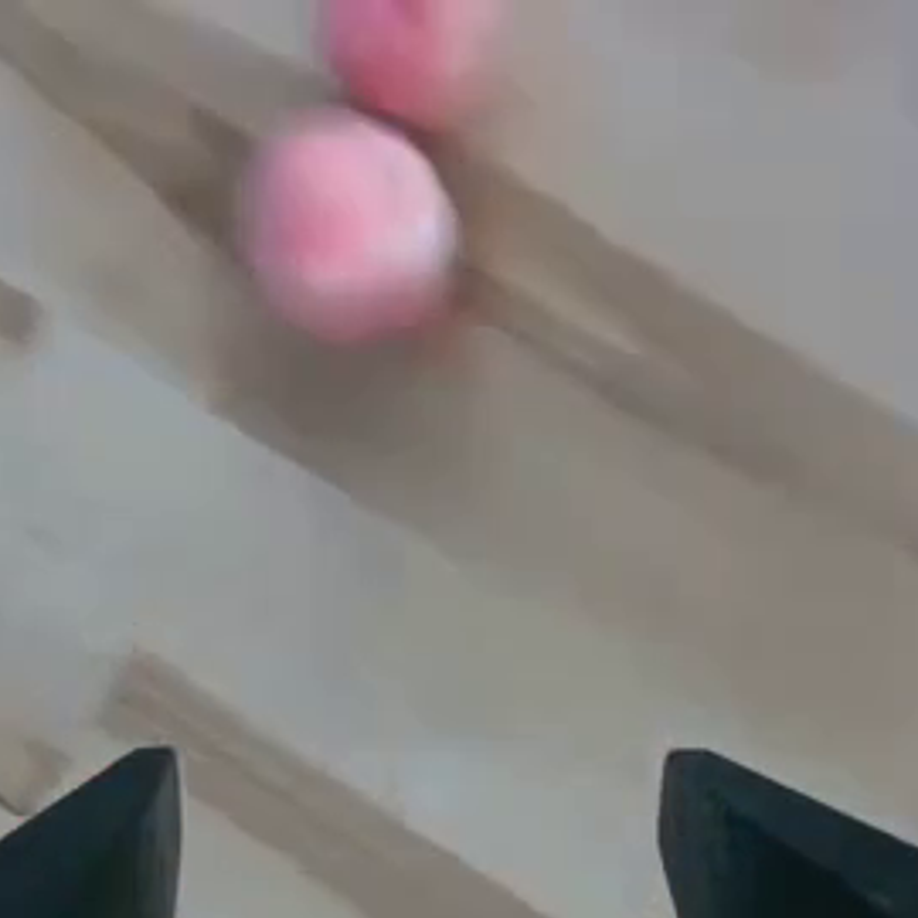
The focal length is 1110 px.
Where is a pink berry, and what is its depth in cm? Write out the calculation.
Pixel: (345, 202)
Edge pixels: (294, 120), (399, 330)
Span in pixels = √((399 - 294)² + (330 - 120)²) = 235 px
Actual span ≈ 3.4 cm
Depth = focal length · actual span / span in pixels = 1110 · 3.4 / 235 = 16.1 cm
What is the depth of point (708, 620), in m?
0.181
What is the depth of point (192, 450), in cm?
19.8
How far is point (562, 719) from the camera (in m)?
0.189
